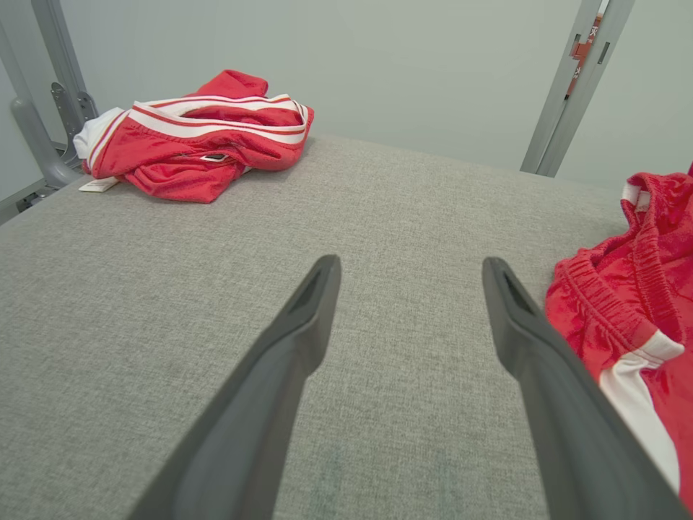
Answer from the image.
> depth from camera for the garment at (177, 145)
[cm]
28.7 cm
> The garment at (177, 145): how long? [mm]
195 mm
